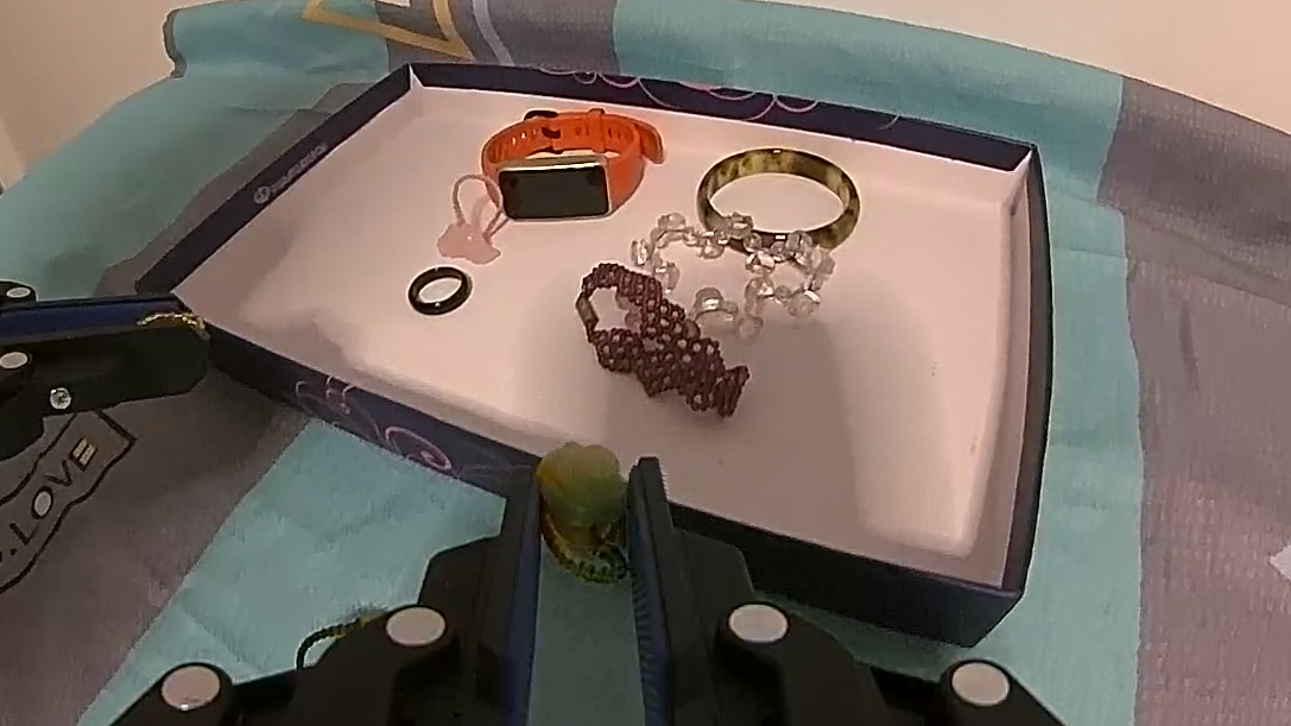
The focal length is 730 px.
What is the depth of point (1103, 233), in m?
0.228
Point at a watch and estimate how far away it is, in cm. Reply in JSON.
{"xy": [557, 161], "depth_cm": 26.7}
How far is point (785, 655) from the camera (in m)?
0.072
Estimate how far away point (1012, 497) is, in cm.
15.2
